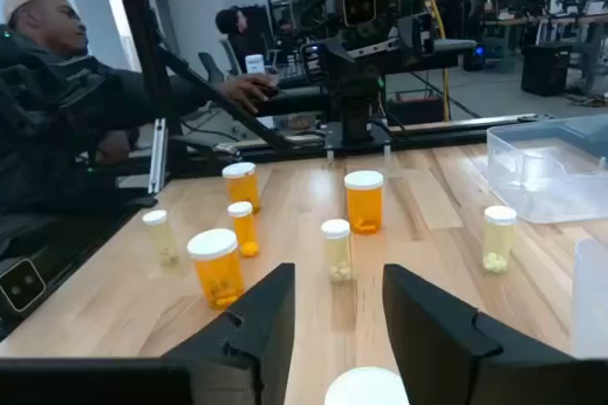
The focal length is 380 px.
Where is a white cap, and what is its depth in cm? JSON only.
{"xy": [212, 244], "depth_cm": 34.2}
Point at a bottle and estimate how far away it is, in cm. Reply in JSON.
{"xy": [238, 210], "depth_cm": 41.3}
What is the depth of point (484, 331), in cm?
6.6
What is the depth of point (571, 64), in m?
4.090
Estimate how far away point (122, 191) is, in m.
0.716
